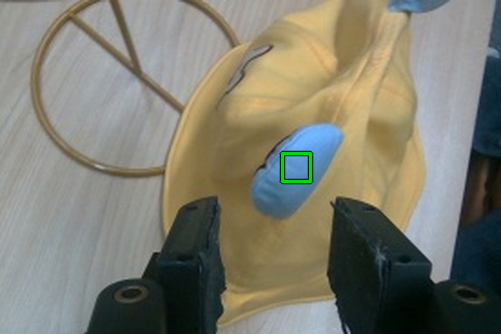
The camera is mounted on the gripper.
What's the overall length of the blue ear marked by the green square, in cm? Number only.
4.2

